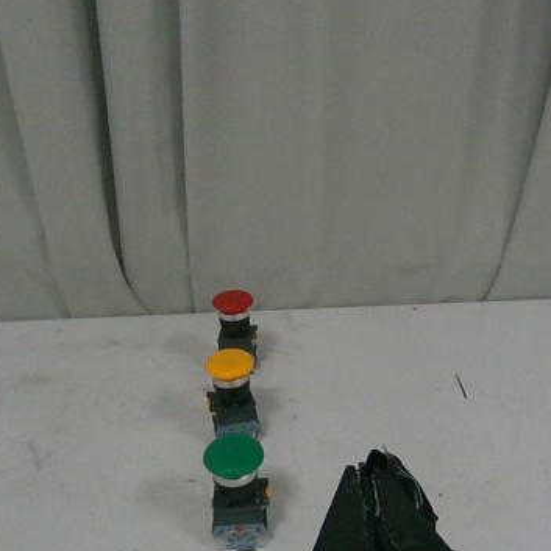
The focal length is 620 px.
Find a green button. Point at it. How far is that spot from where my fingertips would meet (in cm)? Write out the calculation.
Where the fingertips would meet: pixel (338, 478), depth: about 10.0 cm
Green button: pixel (231, 456), depth: about 39.3 cm
Forward = object depth - fingertip depth = 39.3 - 10.0 = 29.3 cm
Right of the fingertips: about -4.4 cm
Down from the fingertips: about 5.2 cm
Straight-line distance = sqrt(forward^2 + right^2 + down^2) = sqrt(29.3^2 + (-4.4)^2 + 5.2^2) = 30.1 cm
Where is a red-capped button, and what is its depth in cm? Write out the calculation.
Position in the image: (234, 300)
Opposite edges: (213, 302), (252, 302)
Apparent size = 252 - 213 = 39 px
Real size: about 3.6 cm
Depth = focal length * real size / apparent size = 620 * 3.6 / 39 = 57.2 cm
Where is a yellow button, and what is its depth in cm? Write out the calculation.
Position in the image: (231, 362)
Opposite edges: (206, 364), (253, 364)
Apparent size = 253 - 206 = 47 px
Real size: about 3.7 cm
Depth = focal length * real size / apparent size = 620 * 3.7 / 47 = 48.8 cm
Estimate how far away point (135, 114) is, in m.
0.57
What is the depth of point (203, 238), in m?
0.65
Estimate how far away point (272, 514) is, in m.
0.45
